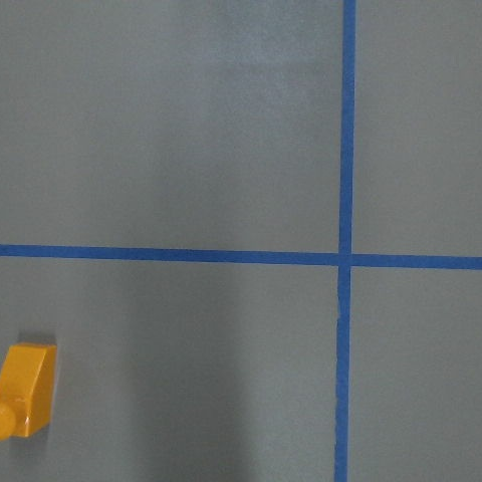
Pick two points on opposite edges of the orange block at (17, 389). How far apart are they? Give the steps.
Real span ≈ 6.8 cm
Edge pixels: (14, 435), (22, 342)
Apparent span = sqrt((22 - 14)^2 + (435 - 342)^2) = 93 px
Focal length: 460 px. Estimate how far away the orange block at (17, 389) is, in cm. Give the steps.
Distance = focal length * real span / apparent span = 460 * 6.8 / 93 = 33.6 cm
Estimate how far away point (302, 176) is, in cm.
37.3
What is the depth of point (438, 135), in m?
0.365
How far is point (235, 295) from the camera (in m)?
0.373
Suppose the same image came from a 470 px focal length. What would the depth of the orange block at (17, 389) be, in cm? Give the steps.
Distance = focal length * real span / apparent span = 470 * 6.8 / 93 = 34.4 cm
